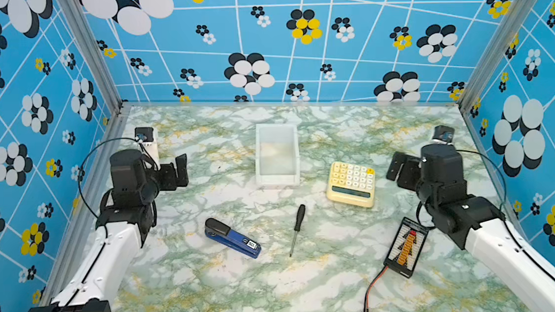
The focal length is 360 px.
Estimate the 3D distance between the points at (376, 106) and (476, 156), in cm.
33.6
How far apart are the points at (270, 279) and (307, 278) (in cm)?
9.0
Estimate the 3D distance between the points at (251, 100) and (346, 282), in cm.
66.4
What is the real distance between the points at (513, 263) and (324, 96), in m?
0.832
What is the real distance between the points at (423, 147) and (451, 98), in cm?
70.1
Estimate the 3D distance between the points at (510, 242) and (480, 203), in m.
0.083
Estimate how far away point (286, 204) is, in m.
0.993
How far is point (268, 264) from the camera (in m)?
0.890
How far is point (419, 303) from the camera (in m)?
0.827
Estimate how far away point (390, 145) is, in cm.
111.8
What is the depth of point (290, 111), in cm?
121.0
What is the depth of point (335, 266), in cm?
88.3
